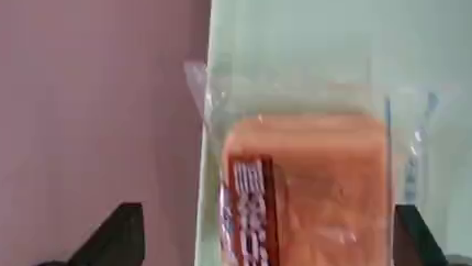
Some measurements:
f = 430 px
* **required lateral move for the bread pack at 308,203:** Right.
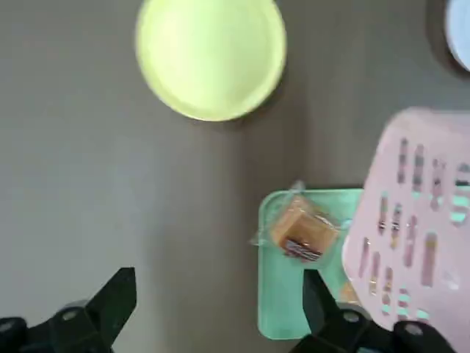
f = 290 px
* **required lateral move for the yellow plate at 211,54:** Left.
